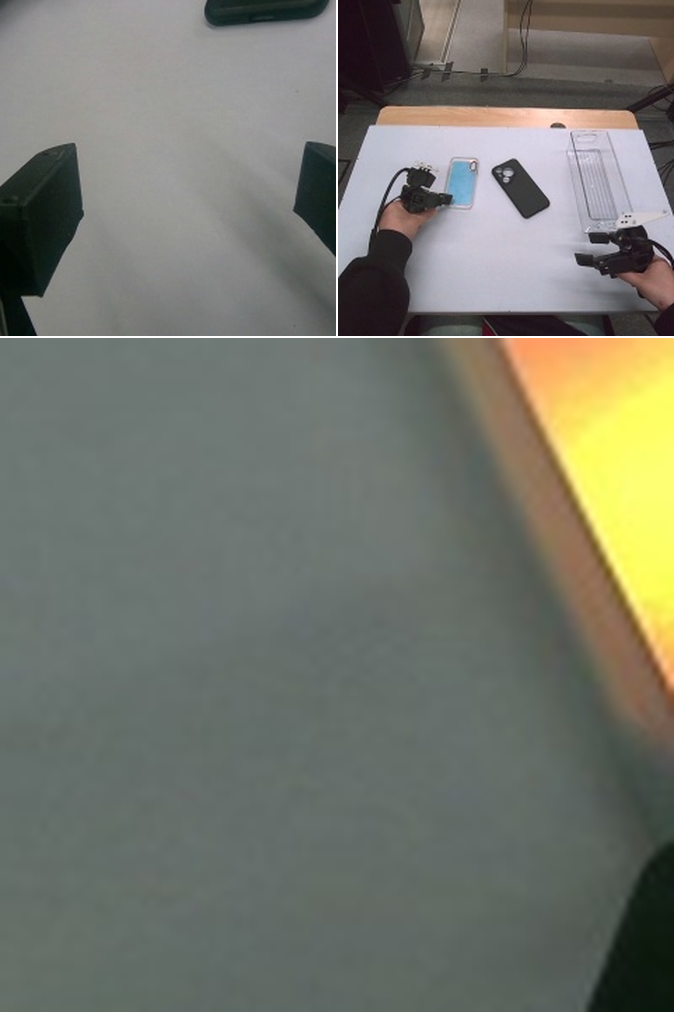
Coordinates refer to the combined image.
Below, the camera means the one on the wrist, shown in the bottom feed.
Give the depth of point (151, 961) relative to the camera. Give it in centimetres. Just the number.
10.6

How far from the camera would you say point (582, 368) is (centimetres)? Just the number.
11.5

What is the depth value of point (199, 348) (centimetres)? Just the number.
11.5

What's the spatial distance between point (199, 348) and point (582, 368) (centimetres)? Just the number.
2.9

